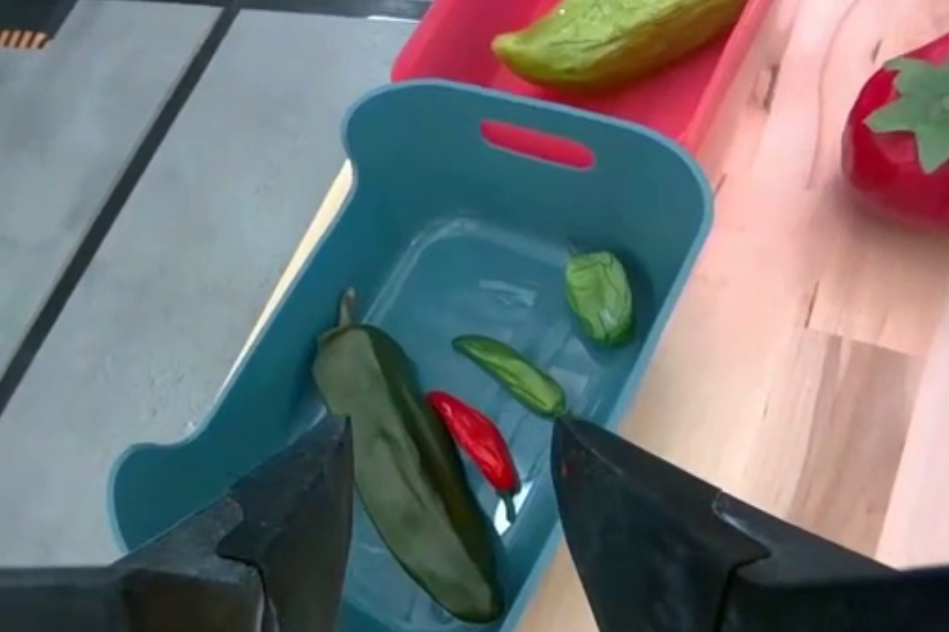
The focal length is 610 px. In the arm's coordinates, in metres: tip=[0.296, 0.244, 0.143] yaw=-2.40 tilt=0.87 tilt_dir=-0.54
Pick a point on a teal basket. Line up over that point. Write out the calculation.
Teal basket: at (646, 174)
Spot straight below the gripper: (543, 551)
Offset right in the image: about 0.055 m
Offset up in the image: about 0.111 m
Image right, in the arm's axes = (cos(yaw), sin(yaw)) = (cos(-2.40), sin(-2.40)) = (-0.737, -0.675)
Image up, in the arm's axes = (-sin(yaw), cos(yaw)) = (0.675, -0.737)
Move = offset right * image right + offset up * image up = 0.055 * (-0.737, -0.675) + 0.111 * (0.675, -0.737) = (0.034, -0.119) m
New position = tip + move = (0.296, 0.244) + (0.034, -0.119) = (0.330, 0.125) m
Distance to move = sqrt(0.034^2 + (-0.119)^2) = 0.124 m
Already lined up (within 0.02 m)? 0.124 >= 0.02, so no
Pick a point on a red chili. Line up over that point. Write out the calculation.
Red chili: at (474, 442)
Spot straight below the gripper: (543, 551)
Offset right in the image: about -0.022 m
Offset up in the image: about 0.042 m
Image right, in the arm's axes = (cos(yaw), sin(yaw)) = (cos(-2.40), sin(-2.40)) = (-0.737, -0.675)
Image up, in the arm's axes = (-sin(yaw), cos(yaw)) = (0.675, -0.737)
Move = offset right * image right + offset up * image up = -0.022 * (-0.737, -0.675) + 0.042 * (0.675, -0.737) = (0.045, -0.016) m
New position = tip + move = (0.296, 0.244) + (0.045, -0.016) = (0.341, 0.228) m
Distance to move = sqrt(0.045^2 + (-0.016)^2) = 0.048 m
Already lined up (within 0.02 m)? 0.048 >= 0.02, so no
